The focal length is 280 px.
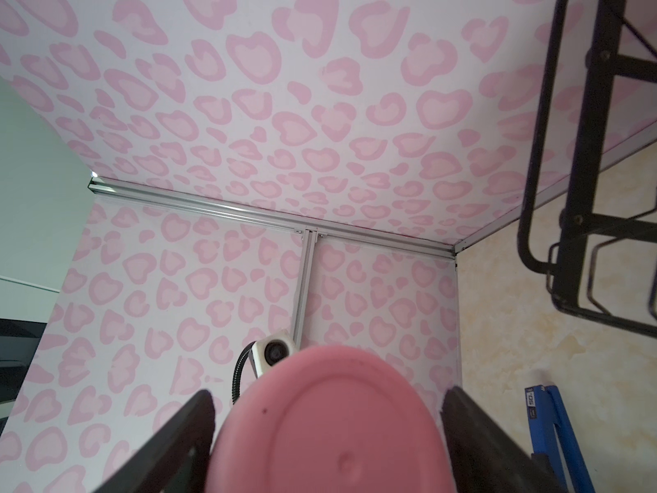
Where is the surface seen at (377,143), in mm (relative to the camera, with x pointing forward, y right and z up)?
(470, 83, 163)

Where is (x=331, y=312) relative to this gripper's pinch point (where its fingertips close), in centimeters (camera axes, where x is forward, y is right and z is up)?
(61.3, 1.0, -10.7)

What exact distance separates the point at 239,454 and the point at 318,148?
0.48 metres

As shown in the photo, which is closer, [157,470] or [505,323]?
[157,470]

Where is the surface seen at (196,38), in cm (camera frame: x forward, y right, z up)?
(35.5, -17.1, 25.1)

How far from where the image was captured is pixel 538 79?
1.099 ft

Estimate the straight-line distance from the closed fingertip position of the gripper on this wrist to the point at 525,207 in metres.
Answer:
0.16

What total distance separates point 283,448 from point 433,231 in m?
0.71

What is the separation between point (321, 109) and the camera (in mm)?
425

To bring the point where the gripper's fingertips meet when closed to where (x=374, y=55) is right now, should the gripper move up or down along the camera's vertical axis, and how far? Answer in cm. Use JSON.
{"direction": "up", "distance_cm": 27.0}

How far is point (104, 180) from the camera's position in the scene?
2.225ft

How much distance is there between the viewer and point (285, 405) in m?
0.07

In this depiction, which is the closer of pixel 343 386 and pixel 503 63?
pixel 343 386

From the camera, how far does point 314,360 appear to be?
7.9 centimetres

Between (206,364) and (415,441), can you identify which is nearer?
(415,441)

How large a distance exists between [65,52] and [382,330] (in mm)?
766

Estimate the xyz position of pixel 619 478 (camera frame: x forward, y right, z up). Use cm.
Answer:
(31.9, 33.8, -25.1)

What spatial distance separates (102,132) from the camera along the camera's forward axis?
0.54 meters

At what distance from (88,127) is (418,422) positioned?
722mm

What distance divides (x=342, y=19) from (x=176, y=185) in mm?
551

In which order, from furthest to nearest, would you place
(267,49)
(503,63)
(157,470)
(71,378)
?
(71,378)
(267,49)
(503,63)
(157,470)

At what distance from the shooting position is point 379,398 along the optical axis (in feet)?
0.25

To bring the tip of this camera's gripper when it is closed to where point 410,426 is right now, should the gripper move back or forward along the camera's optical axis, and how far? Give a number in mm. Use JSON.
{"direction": "back", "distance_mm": 19}

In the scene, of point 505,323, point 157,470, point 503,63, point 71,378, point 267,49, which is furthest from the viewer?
point 71,378

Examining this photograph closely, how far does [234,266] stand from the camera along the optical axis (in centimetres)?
69.9

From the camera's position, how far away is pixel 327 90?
1.290ft

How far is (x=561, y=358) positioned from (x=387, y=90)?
0.45 metres
